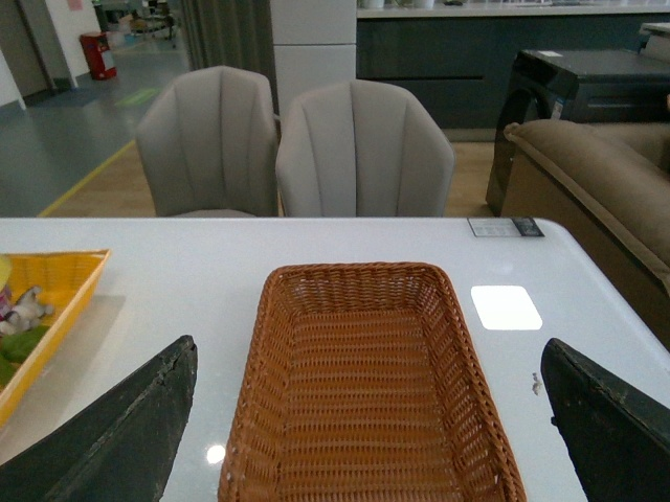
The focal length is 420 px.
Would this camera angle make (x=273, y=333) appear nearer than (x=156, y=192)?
Yes

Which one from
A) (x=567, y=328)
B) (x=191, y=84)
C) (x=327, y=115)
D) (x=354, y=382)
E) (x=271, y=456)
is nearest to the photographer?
(x=271, y=456)

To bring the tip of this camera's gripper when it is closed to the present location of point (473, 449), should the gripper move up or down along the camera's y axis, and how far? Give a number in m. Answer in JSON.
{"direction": "down", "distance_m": 0.158}

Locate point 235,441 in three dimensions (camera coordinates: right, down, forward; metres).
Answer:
(-0.089, 0.166, 0.369)

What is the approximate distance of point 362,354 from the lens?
522mm

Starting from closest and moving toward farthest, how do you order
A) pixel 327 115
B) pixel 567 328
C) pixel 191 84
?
pixel 567 328 < pixel 327 115 < pixel 191 84

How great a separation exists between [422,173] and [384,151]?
11.9cm

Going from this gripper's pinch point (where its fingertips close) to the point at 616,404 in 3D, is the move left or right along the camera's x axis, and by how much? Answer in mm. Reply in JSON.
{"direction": "right", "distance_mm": 44}

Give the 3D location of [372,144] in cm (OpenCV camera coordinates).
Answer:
(10.0, -29.6, 111.3)

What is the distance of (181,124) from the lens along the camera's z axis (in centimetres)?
137.3

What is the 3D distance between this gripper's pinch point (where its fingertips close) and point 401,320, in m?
0.48

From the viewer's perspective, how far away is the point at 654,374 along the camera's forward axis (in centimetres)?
52.2

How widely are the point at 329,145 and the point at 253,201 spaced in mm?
400

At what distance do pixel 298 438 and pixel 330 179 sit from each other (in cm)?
82.4

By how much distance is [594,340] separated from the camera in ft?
1.88

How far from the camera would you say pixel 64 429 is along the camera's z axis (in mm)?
68

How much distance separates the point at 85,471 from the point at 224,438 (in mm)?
421

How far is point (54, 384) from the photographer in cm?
50.6

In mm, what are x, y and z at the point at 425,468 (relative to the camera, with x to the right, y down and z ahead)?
(88, 206, 402)

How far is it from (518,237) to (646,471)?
0.78 metres

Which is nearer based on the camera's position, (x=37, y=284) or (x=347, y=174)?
(x=37, y=284)

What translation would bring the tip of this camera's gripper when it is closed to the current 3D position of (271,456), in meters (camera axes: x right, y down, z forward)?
(-0.069, 0.173, 0.302)

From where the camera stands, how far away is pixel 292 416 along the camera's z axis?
450mm

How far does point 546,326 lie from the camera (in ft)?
1.92

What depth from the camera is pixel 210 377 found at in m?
0.51

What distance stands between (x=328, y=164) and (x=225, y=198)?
1.698 ft

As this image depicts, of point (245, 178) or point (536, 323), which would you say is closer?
point (536, 323)
